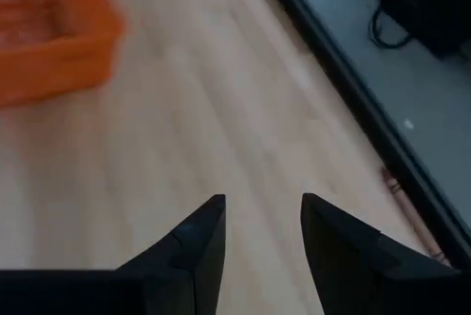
Operator: Moving the orange tray near column 13, row 38 toward the black frame rail near column 374, row 105: is that a move to the left or to the right in this view?
Robot: Right
Operator: To reach the black frame rail near column 374, row 105, which vertical direction in the picture must the orange tray near column 13, row 38 travel?
Robot: Down
Operator: Would going 10 inches forward take the gripper's fingertips beyond the black frame rail near column 374, row 105?
Robot: Yes
